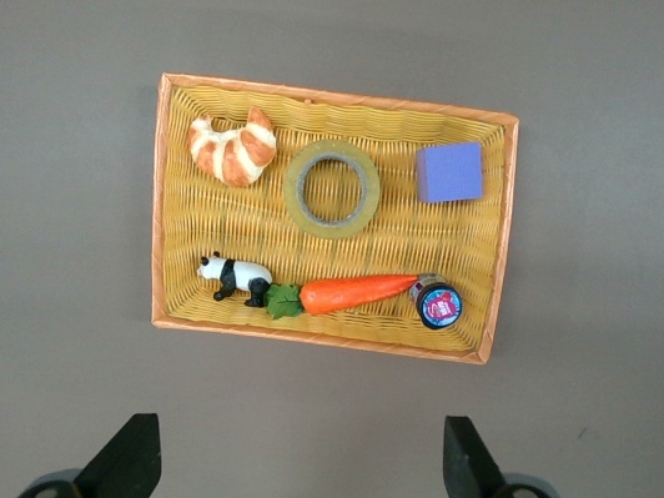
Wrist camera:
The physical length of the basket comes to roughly 40.1 centimeters.
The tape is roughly 11.0 centimeters across.
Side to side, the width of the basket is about 28.3 centimeters.
